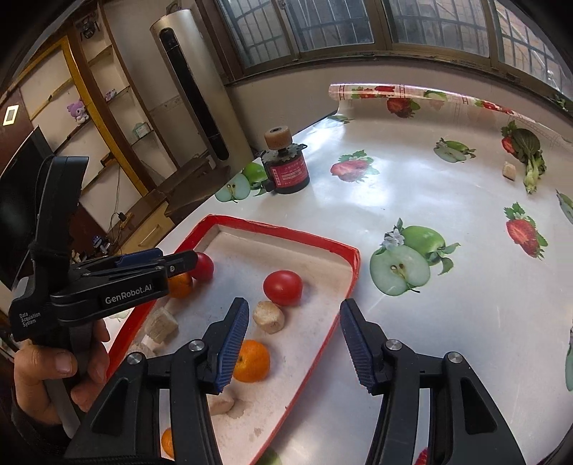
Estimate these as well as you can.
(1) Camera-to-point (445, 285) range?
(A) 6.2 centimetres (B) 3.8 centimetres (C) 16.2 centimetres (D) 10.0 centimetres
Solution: (C)
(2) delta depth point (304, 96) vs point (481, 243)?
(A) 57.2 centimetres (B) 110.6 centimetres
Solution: (B)
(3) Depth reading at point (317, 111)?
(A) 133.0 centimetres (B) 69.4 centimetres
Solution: (A)
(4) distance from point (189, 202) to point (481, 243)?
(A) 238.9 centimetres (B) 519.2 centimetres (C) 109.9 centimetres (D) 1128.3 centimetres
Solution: (C)
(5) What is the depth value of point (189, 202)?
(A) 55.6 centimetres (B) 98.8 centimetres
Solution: (B)
